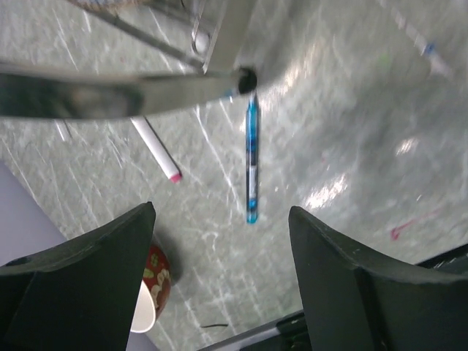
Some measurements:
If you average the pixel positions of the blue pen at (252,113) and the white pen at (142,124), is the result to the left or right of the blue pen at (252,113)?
Left
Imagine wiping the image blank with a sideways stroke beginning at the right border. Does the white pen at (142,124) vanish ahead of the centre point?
No
